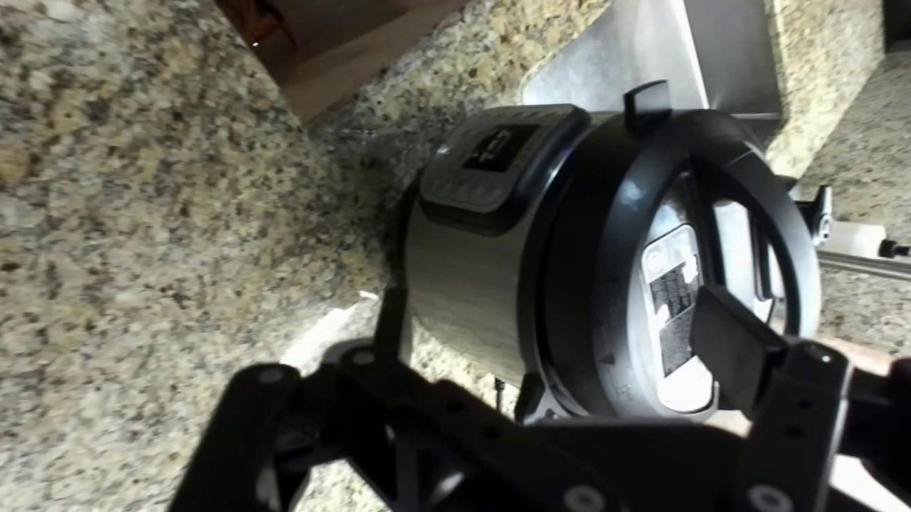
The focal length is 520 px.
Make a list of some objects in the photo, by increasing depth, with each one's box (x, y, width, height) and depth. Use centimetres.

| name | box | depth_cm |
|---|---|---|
| silver black pressure cooker | [405, 82, 416, 340] | 30.1 |
| stainless steel sink | [522, 0, 260, 143] | 84.3 |

